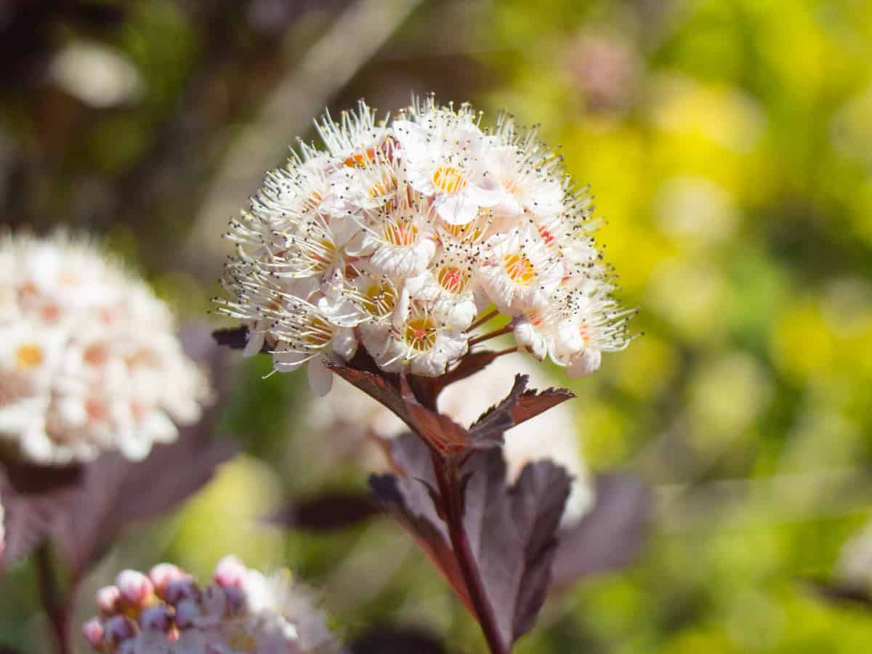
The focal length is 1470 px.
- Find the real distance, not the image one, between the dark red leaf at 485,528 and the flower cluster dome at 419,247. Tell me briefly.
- About 40 millimetres, straight-line.
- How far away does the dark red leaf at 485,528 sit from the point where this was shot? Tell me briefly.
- 185 millimetres or so.
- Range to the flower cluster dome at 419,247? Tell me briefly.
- Looks like 166 millimetres.
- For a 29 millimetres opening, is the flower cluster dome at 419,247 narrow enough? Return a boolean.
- False
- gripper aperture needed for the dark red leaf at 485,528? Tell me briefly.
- Looks like 26 millimetres.
